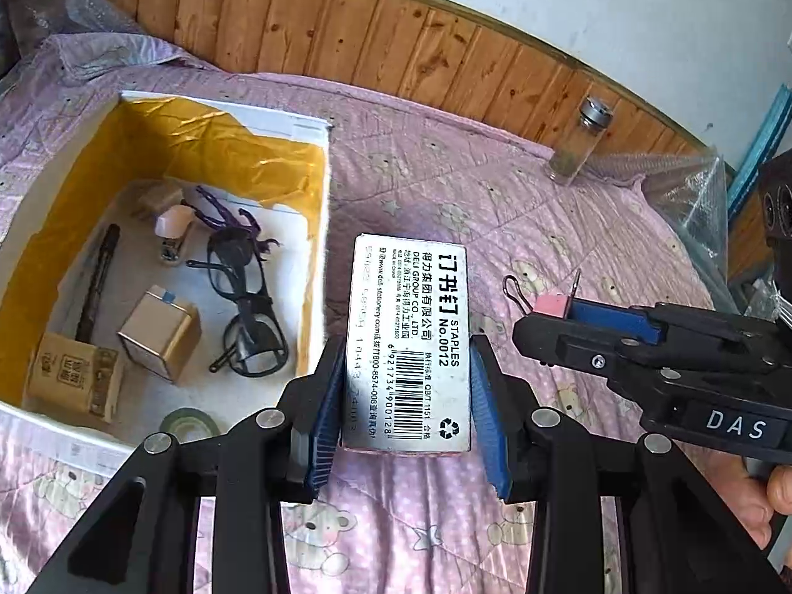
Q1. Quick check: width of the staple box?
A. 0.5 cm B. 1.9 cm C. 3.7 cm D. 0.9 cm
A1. C

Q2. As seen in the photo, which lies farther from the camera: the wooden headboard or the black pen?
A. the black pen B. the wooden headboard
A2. B

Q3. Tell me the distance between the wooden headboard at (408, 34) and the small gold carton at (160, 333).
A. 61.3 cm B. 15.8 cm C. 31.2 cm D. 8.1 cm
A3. A

